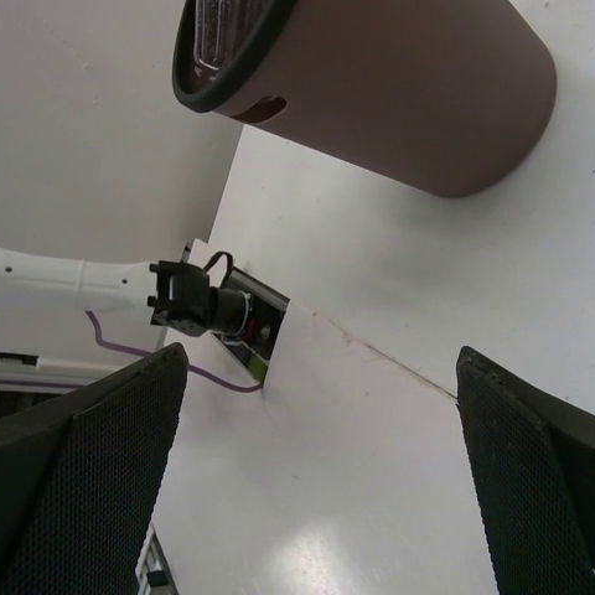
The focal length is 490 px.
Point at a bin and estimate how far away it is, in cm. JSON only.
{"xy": [428, 87], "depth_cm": 31.7}
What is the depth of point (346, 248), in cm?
56.8
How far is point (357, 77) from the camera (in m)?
0.292
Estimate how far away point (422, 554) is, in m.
0.405
